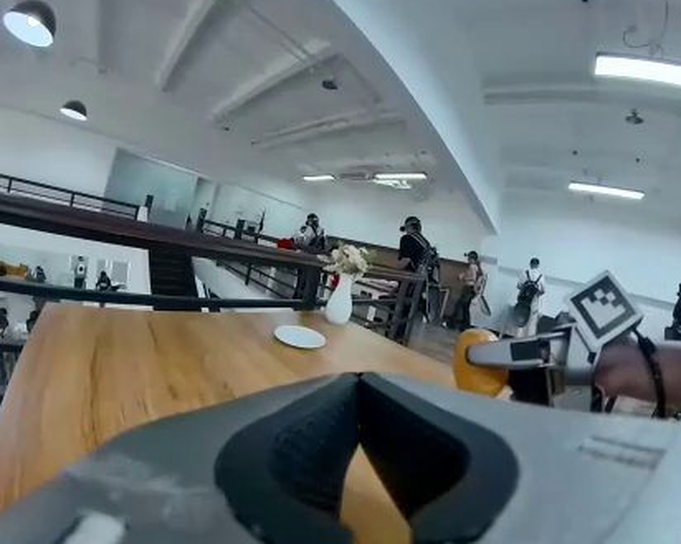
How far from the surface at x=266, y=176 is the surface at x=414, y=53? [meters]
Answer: Approximately 5.8 m.
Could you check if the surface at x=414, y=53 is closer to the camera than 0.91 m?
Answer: No.
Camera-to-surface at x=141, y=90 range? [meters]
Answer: Approximately 4.0 m.
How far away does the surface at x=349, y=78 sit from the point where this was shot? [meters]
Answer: Approximately 3.0 m.
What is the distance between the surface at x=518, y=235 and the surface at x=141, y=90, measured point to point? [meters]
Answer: Approximately 9.1 m.
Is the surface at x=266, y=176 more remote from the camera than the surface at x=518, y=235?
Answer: Yes.
